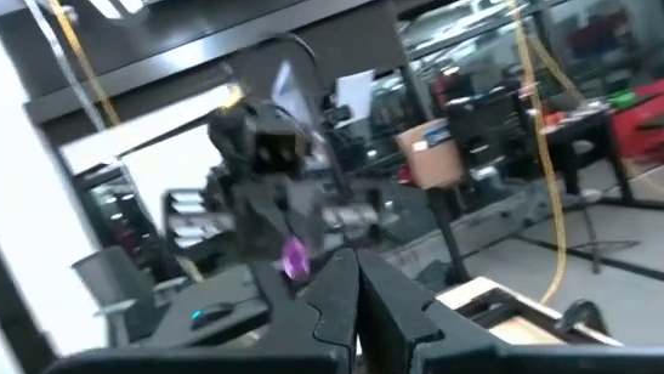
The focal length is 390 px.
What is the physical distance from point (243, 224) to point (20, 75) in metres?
3.822

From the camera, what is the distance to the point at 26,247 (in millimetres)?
2703

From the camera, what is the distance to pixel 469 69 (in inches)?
147.86

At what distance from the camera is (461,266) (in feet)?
8.889

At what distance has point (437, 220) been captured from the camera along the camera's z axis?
2689mm

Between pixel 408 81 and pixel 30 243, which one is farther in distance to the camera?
pixel 408 81

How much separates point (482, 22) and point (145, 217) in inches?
140.68

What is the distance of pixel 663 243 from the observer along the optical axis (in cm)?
224.4

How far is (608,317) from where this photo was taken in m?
1.830

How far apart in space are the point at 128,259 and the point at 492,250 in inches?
108.60

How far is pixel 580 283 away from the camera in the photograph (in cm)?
218.0

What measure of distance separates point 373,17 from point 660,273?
9.383 ft

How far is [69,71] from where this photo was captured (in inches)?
122.85

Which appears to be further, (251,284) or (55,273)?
(55,273)

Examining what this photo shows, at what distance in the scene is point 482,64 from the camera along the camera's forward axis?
3.770 metres

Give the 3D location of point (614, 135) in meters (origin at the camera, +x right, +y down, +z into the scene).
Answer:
(2.030, -0.370, 2.846)

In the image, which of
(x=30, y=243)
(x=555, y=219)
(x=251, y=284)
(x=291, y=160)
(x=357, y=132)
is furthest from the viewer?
(x=357, y=132)

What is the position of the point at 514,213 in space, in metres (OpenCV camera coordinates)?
(1.636, 0.236, 3.545)

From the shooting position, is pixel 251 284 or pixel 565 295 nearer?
pixel 251 284

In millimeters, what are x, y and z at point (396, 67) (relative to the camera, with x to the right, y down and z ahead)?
(592, -1102, 3654)

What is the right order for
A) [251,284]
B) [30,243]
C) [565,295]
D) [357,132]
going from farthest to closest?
[357,132]
[30,243]
[565,295]
[251,284]

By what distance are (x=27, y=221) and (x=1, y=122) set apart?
0.805 meters

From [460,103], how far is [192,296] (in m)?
1.691
